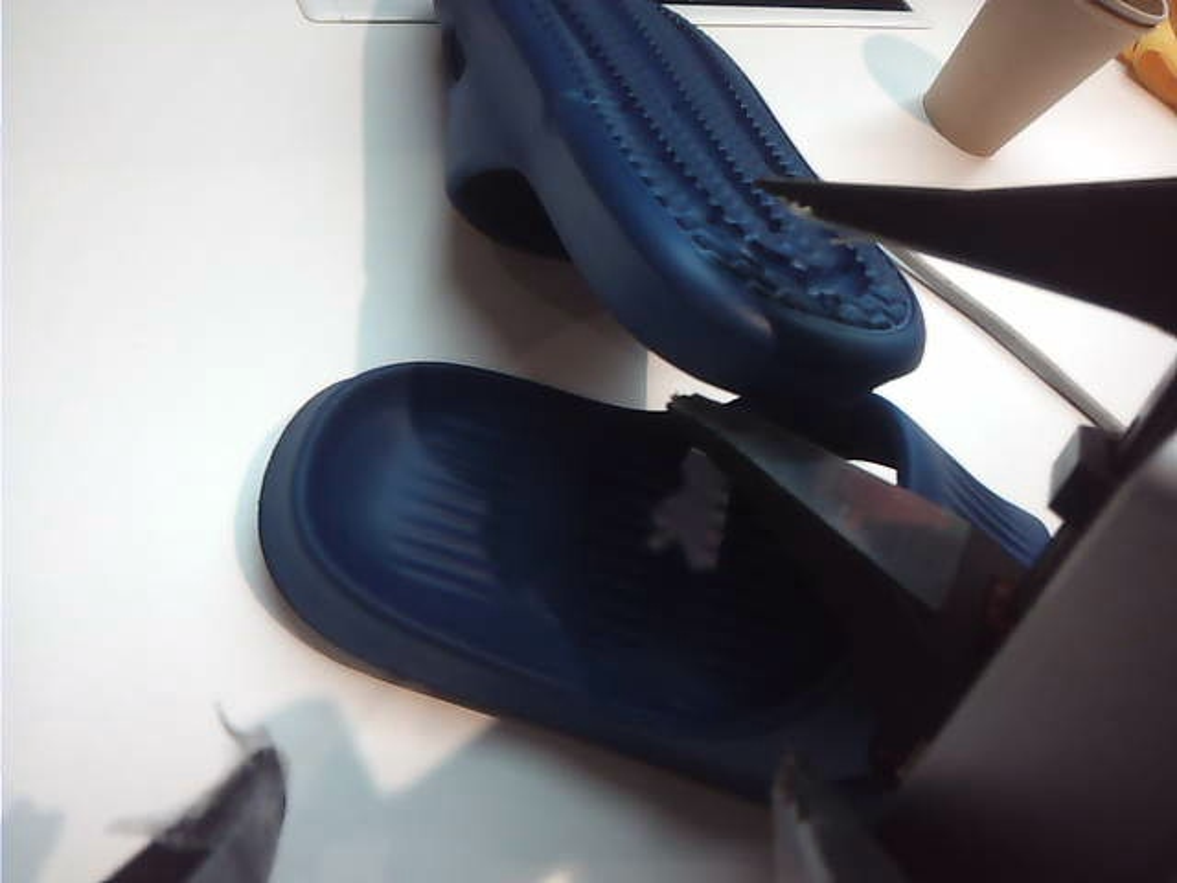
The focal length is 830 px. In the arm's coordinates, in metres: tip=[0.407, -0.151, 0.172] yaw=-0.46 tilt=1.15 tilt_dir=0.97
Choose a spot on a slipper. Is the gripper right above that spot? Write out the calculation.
Slipper: pixel (525, 550)
Going straight down, the gripper lands: below the picture
Offset right in the picture ~ 0.019 m
Offset up in the picture ~ 0.085 m
Picture right, in the arm's axes = (cos(yaw), sin(yaw)) = (cos(-0.46), sin(-0.46)) = (0.896, -0.444)
Picture up, in the arm's axes = (-sin(yaw), cos(yaw)) = (0.444, 0.896)
Move = offset right * picture right + offset up * picture up = 0.019 * (0.896, -0.444) + 0.085 * (0.444, 0.896) = (0.055, 0.068) m
Target = tip + move = (0.407, -0.151) + (0.055, 0.068) = (0.462, -0.083) m
Length of the move = sqrt(0.055**2 + 0.068**2) = 0.087 m
Lined up (within 0.02 m)? 0.087 >= 0.02, so no
